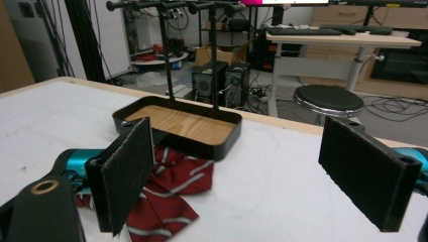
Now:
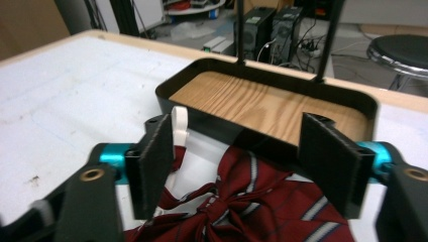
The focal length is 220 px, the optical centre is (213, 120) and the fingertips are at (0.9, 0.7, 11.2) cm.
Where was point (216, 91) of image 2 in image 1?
[155, 116]
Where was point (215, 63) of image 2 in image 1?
[155, 99]
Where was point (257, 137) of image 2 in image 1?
[174, 139]
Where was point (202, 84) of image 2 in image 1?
[146, 112]
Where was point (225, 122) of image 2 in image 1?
[157, 131]
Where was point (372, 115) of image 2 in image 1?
[237, 125]
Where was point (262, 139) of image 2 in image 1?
[177, 139]
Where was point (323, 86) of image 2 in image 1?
[218, 111]
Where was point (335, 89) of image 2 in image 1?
[224, 112]
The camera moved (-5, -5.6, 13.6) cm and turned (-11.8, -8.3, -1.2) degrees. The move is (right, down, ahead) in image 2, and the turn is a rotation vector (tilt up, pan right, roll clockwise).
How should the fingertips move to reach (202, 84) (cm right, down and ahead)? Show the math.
Match in image 1: (146, 112)
Lens distortion: small
With the camera's turn undone = (146, 112) rotated by (11.8, 8.3, 1.2) degrees = (179, 66)
Parallax in x = 179 − 202 = -23 px
Pixels from centre = 179 − 213 = -34 px
Depth = (focal length × move right − pixels from centre × move ahead) ÷ parallax = (220 × (-5) − (-34) × 13.6) ÷ (-23) = (-1100 − (-462.4)) ÷ (-23) = -637.6 ÷ (-23) = 27.7 cm
Right of the camera = (x − centre x) × depth ÷ focal length = (202 − 213) × 27.7 ÷ 220 = -1.4 cm
Down from the camera = (y − centre y) × depth ÷ focal length = (84 − 120) × 27.7 ÷ 220 = -4.5 cm
From the fingertips = (right, down, depth) − fingertips = (-1.4, -4.5, 27.7) − (0.9, 0.7, 11.2) = (-2.3, -5.2, 16.5) cm
Between the fingers? no
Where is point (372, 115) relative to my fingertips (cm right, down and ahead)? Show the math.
Match in image 1: (237, 125)
Lens distortion: small
With the camera's turn undone = (237, 125) rotated by (11.8, 8.3, 1.2) degrees = (271, 80)
Parallax in x = 271 − 372 = -101 px
Pixels from centre = 271 − 213 = 58 px
Depth = (focal length × move right − pixels from centre × move ahead) ÷ parallax = (220 × (-5) − 58 × 13.6) ÷ (-101) = (-1100 − 788.8) ÷ (-101) = -1888.8 ÷ (-101) = 18.7 cm
Right of the camera ≈ 13.7 cm
Down from the camera ≈ -0.5 cm
From the fingertips = (right, down, depth) − fingertips = (13.7, -0.5, 18.7) − (0.9, 0.7, 11.2) = (12.8, -1.2, 7.5) cm
Between the fingers? no
